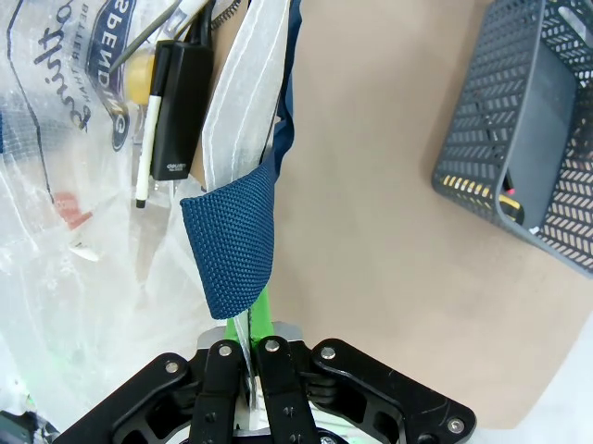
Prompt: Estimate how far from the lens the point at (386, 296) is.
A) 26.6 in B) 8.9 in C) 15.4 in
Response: C) 15.4 in

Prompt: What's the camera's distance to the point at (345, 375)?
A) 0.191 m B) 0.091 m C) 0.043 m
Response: B) 0.091 m

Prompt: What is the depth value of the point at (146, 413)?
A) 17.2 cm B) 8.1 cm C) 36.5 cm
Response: B) 8.1 cm

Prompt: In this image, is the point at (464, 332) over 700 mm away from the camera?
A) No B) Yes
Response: A) No

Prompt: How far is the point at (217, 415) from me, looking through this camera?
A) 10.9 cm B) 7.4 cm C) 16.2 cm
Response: B) 7.4 cm

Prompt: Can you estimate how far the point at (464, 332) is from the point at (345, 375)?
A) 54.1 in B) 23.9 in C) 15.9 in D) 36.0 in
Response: C) 15.9 in

